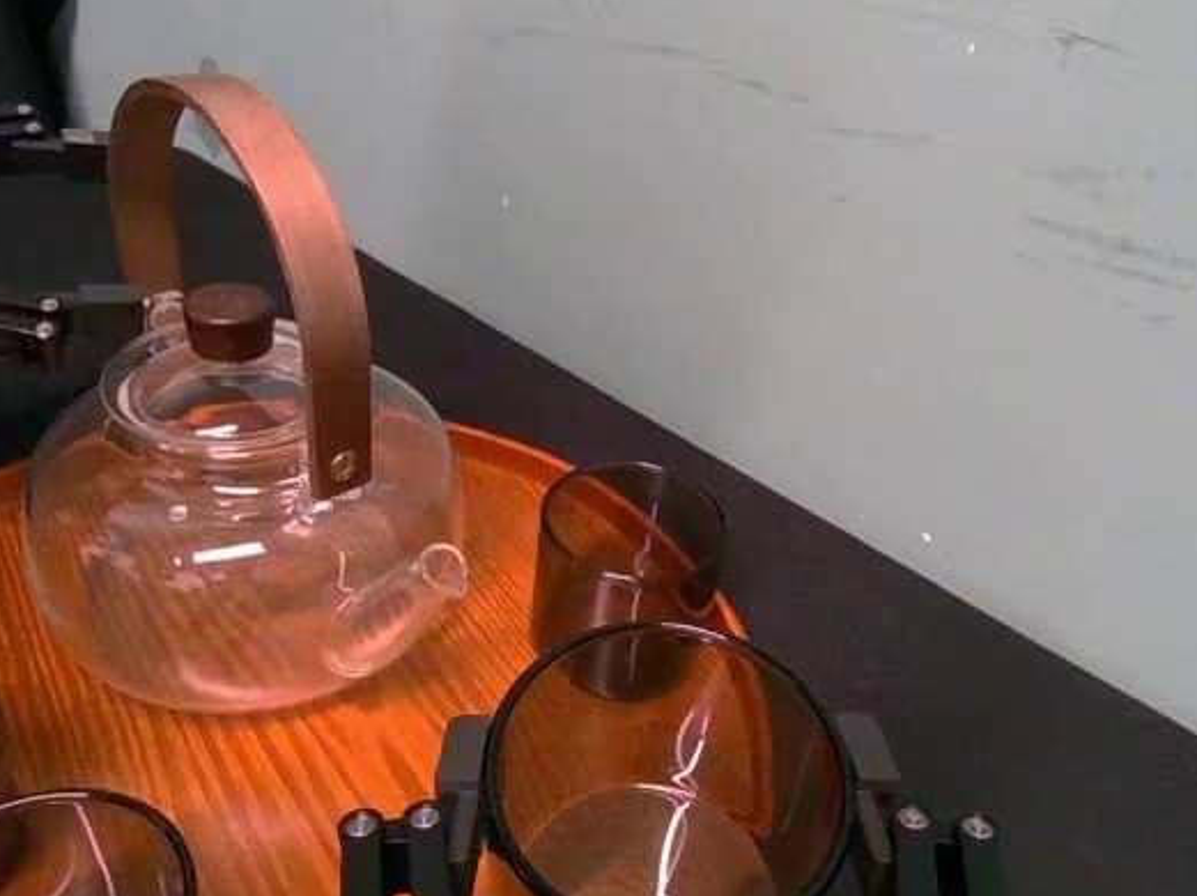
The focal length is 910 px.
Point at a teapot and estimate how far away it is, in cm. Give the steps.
Pixel: (244, 504)
Edge pixels: (213, 74), (255, 708)
Apparent size = sqrt((255 - 213)**2 + (708 - 74)**2) = 635 px
Real size ~ 18.5 cm
Distance from the camera = focal length * real size / apparent size = 910 * 18.5 / 635 = 26.5 cm
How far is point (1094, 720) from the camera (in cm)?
35.2
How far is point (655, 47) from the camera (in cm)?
42.7
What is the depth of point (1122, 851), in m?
0.30
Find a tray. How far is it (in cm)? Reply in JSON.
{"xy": [253, 791], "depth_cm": 27.6}
